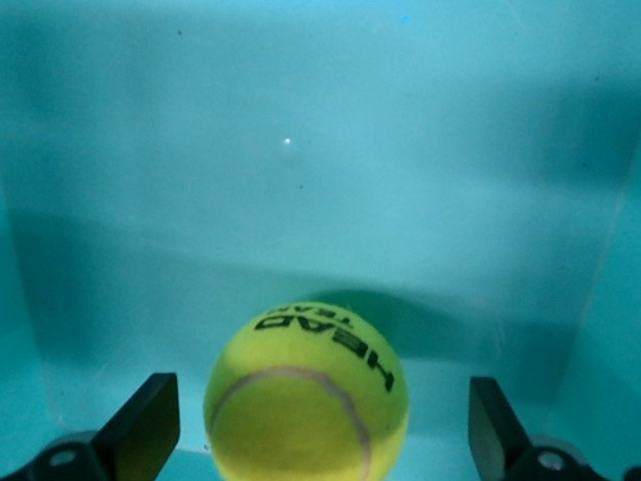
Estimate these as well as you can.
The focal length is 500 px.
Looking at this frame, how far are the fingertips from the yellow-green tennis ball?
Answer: about 0.024 m
